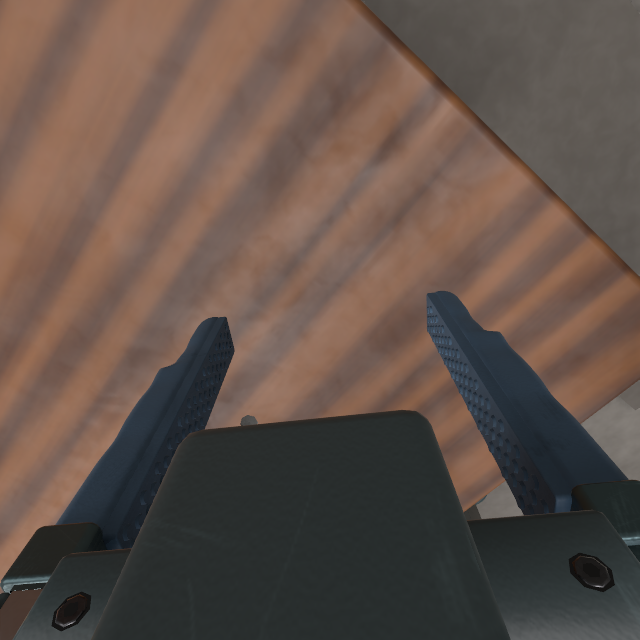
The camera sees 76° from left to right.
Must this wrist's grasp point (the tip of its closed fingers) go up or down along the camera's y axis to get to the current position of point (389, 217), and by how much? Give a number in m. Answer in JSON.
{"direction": "up", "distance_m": 0.071}

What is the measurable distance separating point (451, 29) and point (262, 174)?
93.0 centimetres

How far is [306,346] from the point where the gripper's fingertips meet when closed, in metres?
0.154

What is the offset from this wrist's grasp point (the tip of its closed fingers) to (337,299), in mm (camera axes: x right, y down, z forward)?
(10, -16, 135)

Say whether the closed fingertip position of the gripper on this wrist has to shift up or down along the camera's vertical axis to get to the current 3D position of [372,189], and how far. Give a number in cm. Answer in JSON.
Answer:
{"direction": "up", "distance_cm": 8.8}

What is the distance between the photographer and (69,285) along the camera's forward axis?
0.299 metres

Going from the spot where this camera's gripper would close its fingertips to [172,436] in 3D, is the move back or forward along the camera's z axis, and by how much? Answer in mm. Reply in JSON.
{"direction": "back", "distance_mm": 63}

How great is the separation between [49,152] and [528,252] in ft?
1.072

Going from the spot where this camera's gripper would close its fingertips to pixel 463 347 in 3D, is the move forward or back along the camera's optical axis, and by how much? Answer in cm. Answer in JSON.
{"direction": "back", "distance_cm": 4.7}

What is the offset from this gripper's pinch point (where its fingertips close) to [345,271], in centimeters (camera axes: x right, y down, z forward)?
(1.5, -3.6, 12.5)

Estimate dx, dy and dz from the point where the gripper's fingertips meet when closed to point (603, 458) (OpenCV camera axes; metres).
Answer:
(0.051, 0.025, -0.090)

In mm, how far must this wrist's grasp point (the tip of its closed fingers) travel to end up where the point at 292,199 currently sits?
134

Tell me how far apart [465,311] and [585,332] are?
230mm

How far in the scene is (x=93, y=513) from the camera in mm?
81

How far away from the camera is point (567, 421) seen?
0.088 metres

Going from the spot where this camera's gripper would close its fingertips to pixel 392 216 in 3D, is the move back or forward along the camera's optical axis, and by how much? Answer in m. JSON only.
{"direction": "forward", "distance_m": 0.108}

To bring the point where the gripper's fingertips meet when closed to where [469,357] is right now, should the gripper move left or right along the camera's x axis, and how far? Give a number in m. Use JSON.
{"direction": "right", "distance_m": 0.040}

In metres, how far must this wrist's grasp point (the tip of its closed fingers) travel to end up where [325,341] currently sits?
0.151

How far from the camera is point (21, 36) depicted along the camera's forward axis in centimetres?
23.4

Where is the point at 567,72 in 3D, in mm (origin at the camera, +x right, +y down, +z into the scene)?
(583, -583, 960)
